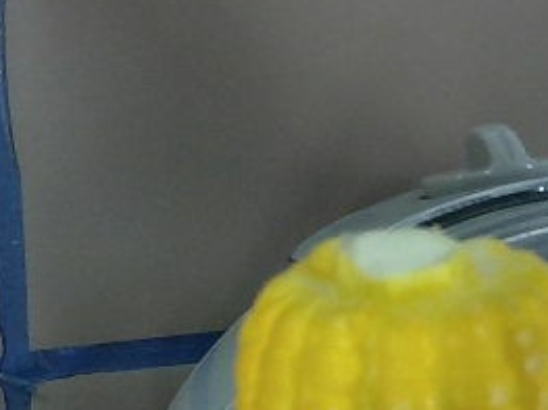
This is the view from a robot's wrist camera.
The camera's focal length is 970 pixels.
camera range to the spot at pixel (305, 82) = 341 mm.
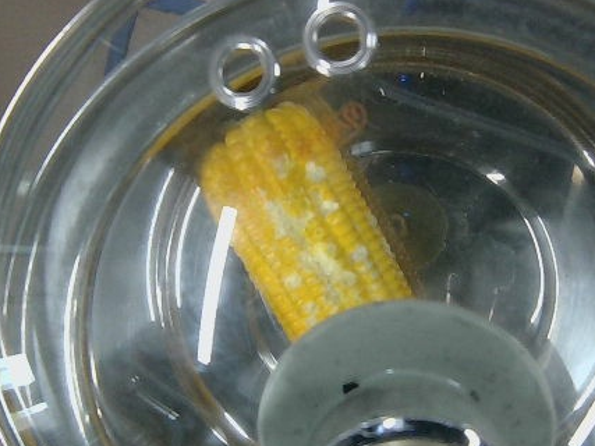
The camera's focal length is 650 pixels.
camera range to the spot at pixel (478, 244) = 275 mm.
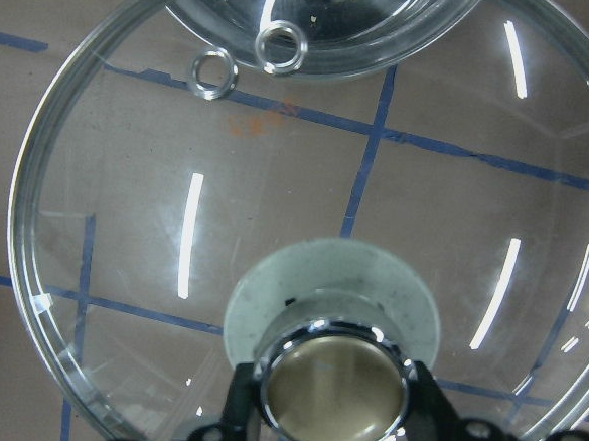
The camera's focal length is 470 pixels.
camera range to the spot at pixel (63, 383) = 190 mm.
